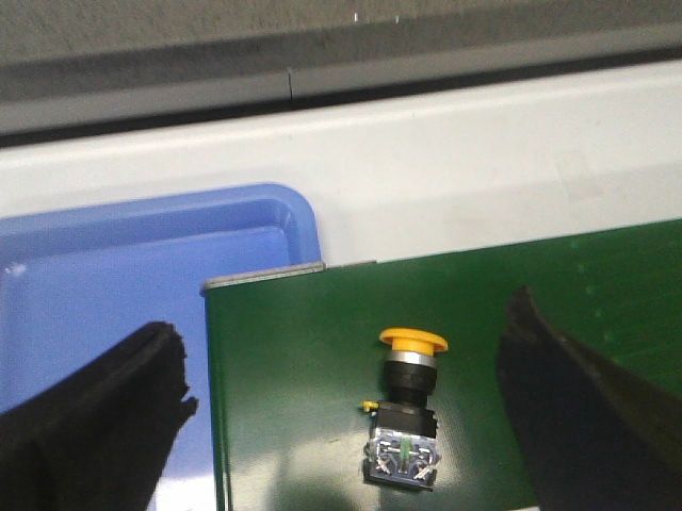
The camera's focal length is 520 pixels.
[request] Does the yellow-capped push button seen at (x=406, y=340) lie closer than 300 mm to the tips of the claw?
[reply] yes
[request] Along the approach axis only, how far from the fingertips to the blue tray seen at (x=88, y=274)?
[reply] 257 mm
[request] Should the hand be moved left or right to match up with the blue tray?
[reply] left
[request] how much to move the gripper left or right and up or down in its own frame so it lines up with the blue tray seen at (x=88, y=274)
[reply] left by 181 mm, down by 91 mm
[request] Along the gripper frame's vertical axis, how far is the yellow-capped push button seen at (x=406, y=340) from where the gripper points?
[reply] down by 82 mm
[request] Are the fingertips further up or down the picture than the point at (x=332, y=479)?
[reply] up
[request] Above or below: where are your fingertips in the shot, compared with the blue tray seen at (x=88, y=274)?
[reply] below
